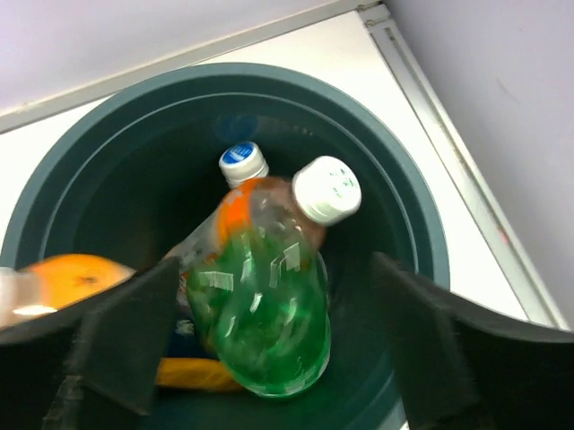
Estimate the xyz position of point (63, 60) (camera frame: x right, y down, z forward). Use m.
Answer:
(-0.283, -0.197, 0.439)

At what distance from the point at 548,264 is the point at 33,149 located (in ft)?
2.198

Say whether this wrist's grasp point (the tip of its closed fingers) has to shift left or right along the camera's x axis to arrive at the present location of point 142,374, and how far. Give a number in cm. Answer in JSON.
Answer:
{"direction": "left", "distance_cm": 4.1}

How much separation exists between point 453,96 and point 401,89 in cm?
7.4

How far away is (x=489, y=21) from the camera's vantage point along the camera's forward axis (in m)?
0.401

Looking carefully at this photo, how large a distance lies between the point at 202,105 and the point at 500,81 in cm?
36.9

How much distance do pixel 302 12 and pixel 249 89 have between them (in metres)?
0.372

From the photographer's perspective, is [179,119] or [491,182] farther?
[491,182]

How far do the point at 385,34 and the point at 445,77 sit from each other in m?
0.112

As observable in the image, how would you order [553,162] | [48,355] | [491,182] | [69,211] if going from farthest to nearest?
[491,182] → [553,162] → [69,211] → [48,355]

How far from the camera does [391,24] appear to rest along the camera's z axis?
1.762 feet

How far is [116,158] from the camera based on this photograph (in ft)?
0.730

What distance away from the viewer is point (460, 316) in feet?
0.267

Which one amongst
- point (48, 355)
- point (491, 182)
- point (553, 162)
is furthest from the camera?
point (491, 182)

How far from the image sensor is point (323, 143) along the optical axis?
0.246 meters

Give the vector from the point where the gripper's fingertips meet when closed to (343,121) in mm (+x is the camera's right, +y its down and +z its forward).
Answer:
(39, -79, 72)

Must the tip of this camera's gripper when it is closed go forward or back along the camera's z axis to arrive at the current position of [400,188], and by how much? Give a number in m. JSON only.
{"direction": "forward", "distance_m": 0.056}

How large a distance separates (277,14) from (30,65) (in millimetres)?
330

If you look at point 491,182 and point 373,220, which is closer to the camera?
point 373,220

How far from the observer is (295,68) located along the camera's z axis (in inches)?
19.47

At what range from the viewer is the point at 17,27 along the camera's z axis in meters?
0.382

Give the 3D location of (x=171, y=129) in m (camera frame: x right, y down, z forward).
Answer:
(-0.079, -0.059, 0.238)

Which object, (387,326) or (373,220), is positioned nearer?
(387,326)

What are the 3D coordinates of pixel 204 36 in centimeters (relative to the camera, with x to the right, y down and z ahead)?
(-12.0, -25.7, 49.7)

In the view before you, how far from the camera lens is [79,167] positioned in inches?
8.03

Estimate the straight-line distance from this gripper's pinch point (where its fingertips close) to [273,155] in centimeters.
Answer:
14.3

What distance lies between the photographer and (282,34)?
1.677 ft
